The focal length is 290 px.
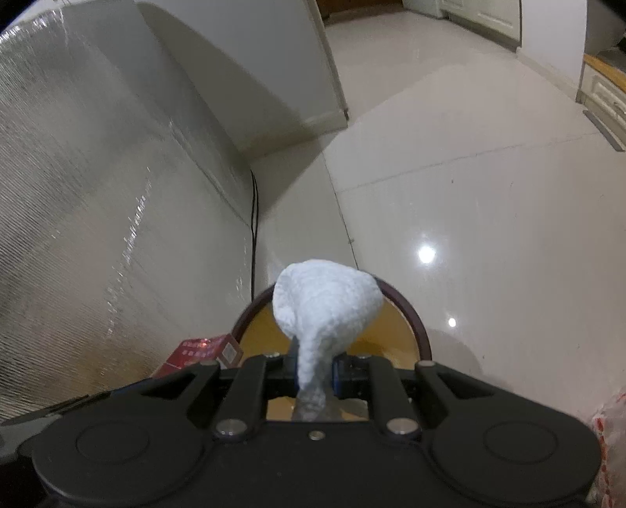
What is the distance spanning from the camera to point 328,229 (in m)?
0.724

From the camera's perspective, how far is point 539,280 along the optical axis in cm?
50.7

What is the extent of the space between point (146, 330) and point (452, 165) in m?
0.805

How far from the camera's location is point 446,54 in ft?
3.498

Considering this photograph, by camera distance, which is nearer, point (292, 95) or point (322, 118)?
point (292, 95)

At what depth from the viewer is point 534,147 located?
66.9 centimetres

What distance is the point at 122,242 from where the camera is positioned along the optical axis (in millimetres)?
312

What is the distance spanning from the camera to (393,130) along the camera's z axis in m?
0.846

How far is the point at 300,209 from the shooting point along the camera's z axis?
782 millimetres

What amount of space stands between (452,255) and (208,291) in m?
0.507

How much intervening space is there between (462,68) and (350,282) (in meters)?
1.402

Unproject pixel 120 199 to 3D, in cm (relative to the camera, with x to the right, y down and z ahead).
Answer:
(-27.0, -9.8, 32.0)

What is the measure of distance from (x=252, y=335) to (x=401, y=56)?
150.0cm

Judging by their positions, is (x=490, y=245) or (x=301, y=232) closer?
(x=490, y=245)

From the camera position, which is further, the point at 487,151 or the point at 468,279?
the point at 487,151

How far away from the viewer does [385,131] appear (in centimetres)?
85.4

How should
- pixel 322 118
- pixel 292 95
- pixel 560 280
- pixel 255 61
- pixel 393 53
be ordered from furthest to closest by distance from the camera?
pixel 393 53, pixel 322 118, pixel 292 95, pixel 255 61, pixel 560 280

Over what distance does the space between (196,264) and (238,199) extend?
0.298 metres

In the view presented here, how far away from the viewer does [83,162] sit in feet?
0.833

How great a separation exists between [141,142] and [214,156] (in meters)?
0.285

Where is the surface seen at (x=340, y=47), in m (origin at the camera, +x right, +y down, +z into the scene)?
(0.123, -1.351, 1.370)

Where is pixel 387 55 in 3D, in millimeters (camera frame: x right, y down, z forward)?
(351, -1130, 1179)

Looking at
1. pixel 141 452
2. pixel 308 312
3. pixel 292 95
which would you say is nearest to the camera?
pixel 141 452
